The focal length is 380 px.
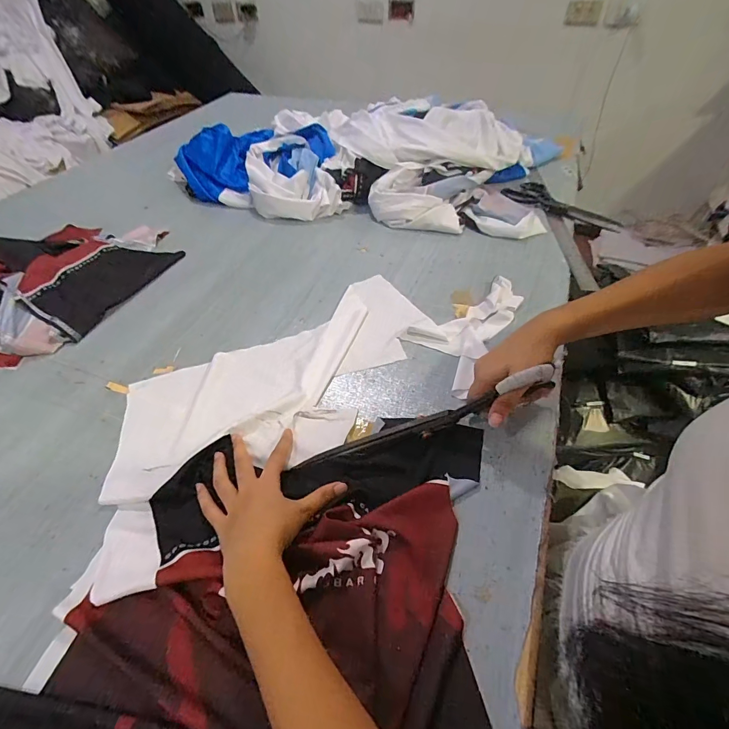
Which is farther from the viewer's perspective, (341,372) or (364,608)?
(341,372)

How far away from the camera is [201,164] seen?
0.88 meters

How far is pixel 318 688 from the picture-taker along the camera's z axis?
24.0 cm

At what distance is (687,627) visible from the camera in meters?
0.19

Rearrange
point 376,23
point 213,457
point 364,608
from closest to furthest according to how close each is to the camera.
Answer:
point 364,608, point 213,457, point 376,23

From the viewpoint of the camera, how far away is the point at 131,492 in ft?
1.30

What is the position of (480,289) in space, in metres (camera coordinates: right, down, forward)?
(0.185, -0.120, 0.612)

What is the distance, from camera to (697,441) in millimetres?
251

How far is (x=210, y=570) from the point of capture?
33.0 cm

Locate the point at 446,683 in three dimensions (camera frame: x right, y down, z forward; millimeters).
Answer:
(62, 241, 289)

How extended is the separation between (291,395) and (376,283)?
25.0cm

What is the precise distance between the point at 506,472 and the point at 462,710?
20.0 centimetres

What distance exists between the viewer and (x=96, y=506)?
393 millimetres

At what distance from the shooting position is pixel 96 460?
17.09 inches

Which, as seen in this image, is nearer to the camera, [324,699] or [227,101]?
[324,699]

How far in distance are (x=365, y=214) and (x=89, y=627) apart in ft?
2.48

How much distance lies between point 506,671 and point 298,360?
0.38 metres

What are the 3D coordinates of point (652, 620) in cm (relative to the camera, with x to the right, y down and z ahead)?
(15.7, 14.0, 20.9)

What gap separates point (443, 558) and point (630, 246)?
1.87m

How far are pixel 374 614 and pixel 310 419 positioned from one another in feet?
0.69

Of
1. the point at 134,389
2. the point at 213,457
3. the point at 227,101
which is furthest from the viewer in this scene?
the point at 227,101

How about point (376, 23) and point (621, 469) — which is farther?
point (376, 23)

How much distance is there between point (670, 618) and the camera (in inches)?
7.91
